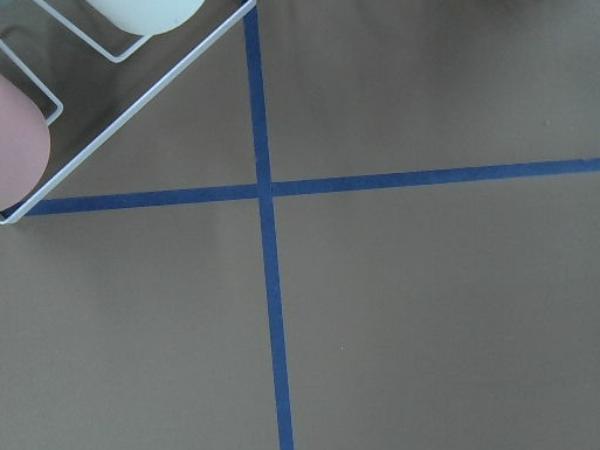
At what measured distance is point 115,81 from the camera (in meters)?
0.37

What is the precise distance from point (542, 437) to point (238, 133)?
0.31 meters

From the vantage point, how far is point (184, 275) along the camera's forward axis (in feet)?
1.22

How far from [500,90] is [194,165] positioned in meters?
0.22

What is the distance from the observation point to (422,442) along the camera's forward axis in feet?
1.28

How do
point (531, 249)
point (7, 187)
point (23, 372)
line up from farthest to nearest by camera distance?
point (531, 249), point (23, 372), point (7, 187)

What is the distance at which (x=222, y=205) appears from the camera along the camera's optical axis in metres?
0.37

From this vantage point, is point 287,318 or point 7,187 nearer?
point 7,187

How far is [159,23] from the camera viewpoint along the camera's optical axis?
27.8 cm

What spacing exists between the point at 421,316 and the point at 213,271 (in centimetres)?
15.1

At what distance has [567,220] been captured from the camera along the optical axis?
398 mm

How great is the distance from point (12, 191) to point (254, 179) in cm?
15.1

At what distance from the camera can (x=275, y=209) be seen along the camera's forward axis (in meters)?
0.38

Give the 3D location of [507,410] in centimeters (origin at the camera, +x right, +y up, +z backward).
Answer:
(15.1, -13.6, -39.5)

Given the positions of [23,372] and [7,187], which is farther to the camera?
[23,372]

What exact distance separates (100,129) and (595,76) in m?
0.35

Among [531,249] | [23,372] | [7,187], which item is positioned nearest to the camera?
[7,187]

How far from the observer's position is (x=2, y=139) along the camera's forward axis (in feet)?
0.88

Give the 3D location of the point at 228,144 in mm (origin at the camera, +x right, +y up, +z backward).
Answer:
(-49, 55, -374)

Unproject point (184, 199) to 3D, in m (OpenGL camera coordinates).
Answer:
(-0.079, 0.018, -0.372)

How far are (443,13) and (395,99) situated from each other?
7.0 cm

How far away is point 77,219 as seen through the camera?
36.5 centimetres
